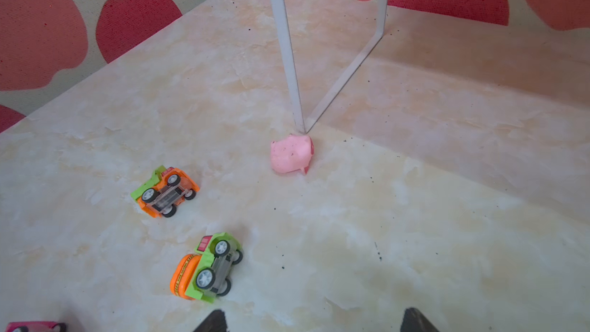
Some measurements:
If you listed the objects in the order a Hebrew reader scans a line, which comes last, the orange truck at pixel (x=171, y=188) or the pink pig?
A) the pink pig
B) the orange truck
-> B
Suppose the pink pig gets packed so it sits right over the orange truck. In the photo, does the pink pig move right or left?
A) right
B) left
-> B
